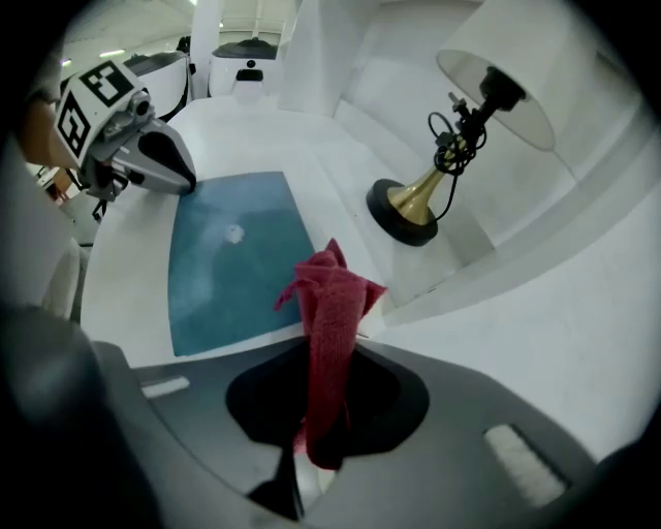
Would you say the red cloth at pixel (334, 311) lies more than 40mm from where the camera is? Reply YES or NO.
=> YES.
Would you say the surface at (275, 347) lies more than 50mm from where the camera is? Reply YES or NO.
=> YES.
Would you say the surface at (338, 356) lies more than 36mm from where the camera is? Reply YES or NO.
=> YES.
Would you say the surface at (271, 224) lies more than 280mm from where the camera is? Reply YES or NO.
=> NO.
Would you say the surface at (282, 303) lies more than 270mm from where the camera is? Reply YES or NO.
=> NO.
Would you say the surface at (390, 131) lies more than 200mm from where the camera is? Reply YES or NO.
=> YES.
